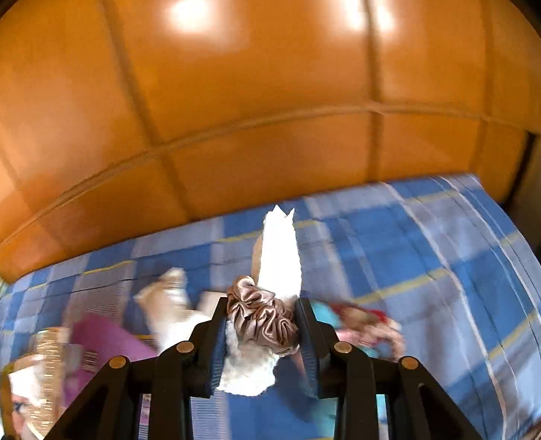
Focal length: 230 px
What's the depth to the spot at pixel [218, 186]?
Around 0.404 meters.
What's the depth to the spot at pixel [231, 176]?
Around 0.395 meters.
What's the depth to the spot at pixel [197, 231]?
Around 0.397 meters.
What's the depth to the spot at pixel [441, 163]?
Around 0.428 meters.
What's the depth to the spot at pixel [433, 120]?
Around 0.354 meters.
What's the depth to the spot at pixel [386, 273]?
Around 0.277 meters.
